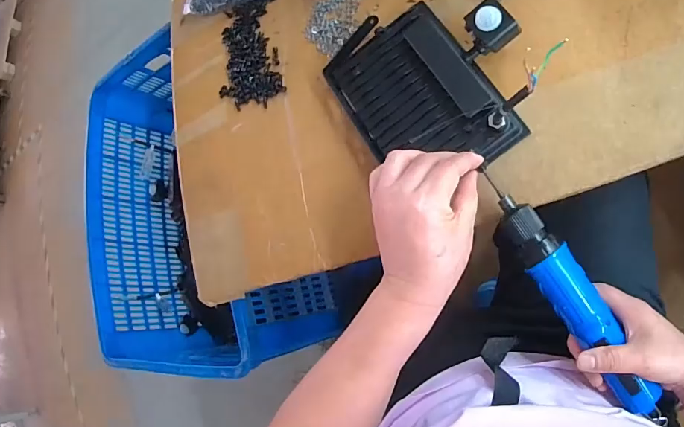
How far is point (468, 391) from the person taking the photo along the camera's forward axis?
1.247 feet

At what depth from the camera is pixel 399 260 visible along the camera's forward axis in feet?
1.164

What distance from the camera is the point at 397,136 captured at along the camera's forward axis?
0.423m

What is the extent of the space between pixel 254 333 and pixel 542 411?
417mm

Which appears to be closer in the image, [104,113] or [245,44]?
[245,44]

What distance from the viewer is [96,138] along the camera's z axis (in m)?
0.909

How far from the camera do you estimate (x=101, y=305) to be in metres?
0.807

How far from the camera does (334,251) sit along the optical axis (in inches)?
18.58

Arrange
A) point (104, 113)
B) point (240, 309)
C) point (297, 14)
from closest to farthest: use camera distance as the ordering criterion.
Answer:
point (297, 14)
point (240, 309)
point (104, 113)

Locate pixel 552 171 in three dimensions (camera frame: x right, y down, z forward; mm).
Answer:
(185, -37, 375)

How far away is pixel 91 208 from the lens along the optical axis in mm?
858

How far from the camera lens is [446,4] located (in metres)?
0.430

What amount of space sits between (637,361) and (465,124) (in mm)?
252

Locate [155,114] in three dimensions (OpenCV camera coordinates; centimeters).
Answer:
(-46.7, -22.5, 104.3)

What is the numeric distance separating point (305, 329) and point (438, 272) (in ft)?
1.539

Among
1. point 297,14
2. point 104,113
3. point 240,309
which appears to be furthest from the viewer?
point 104,113

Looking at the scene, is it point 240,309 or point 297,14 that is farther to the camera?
point 240,309

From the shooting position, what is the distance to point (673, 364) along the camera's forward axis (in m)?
0.283

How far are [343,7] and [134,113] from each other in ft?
2.323

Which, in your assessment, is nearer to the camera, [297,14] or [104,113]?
[297,14]

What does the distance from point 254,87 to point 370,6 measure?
0.543 ft

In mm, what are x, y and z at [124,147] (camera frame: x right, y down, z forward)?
(-509, -137, 968)

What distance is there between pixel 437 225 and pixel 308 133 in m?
0.213
